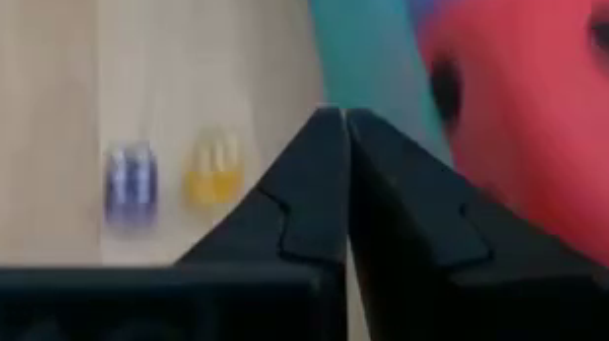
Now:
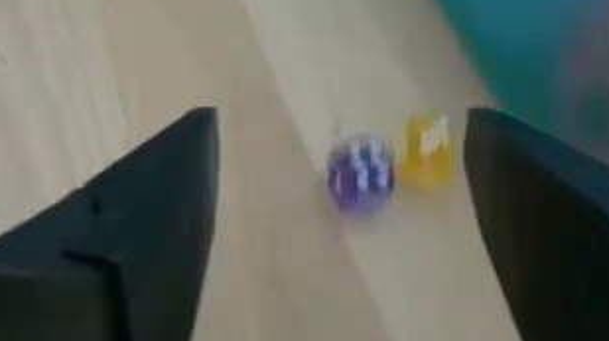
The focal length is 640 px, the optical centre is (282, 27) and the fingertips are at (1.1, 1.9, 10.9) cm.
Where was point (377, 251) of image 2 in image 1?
[128, 257]
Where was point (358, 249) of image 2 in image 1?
[109, 253]
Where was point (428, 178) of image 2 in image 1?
[208, 193]
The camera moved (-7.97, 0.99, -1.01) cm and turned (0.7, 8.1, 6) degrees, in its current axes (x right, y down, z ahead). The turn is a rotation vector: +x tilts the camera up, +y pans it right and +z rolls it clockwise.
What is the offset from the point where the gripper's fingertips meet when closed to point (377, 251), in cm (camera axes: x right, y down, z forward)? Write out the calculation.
Match in image 1: (128, 257)
Lens distortion: small
With the camera's turn undone = (128, 257) rotated by (-0.7, -8.1, -6) degrees = (55, 296)
Parallax in x = 55 − 377 = -322 px
Pixels from centre = 55 − 282 = -227 px
Depth = (focal length × move right − pixels from centre × move ahead) / parallax = (640 × (-7.97) − (-227) × (-1.01)) / (-322) = (-5100.8 − 229.27) / (-322) = -5330.07 / (-322) = 16.6 cm
Right of the camera = (x − centre x) × depth / focal length = (377 − 282) × 16.6 / 640 = 2.5 cm
Down from the camera = (y − centre y) × depth / focal length = (251 − 27) × 16.6 / 640 = 5.8 cm
Offset = (right, down, depth) − fingertips = (2.5, 5.8, 16.6) − (1.1, 1.9, 10.9) = (1.4, 3.9, 5.7) cm
Between the fingers? no
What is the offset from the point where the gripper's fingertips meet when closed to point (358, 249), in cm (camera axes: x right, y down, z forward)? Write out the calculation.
Match in image 1: (109, 253)
Lens distortion: small
With the camera's turn undone = (109, 253) rotated by (-0.7, -8.1, -6) degrees = (33, 296)
Parallax in x = 33 − 358 = -325 px
Pixels from centre = 33 − 282 = -249 px
Depth = (focal length × move right − pixels from centre × move ahead) / parallax = (640 × (-7.97) − (-249) × (-1.01)) / (-325) = (-5100.8 − 251.49) / (-325) = -5352.29 / (-325) = 16.5 cm
Right of the camera = (x − centre x) × depth / focal length = (358 − 282) × 16.5 / 640 = 2.0 cm
Down from the camera = (y − centre y) × depth / focal length = (249 − 27) × 16.5 / 640 = 5.7 cm
Offset = (right, down, depth) − fingertips = (2.0, 5.7, 16.5) − (1.1, 1.9, 10.9) = (0.9, 3.8, 5.6) cm
Between the fingers? no
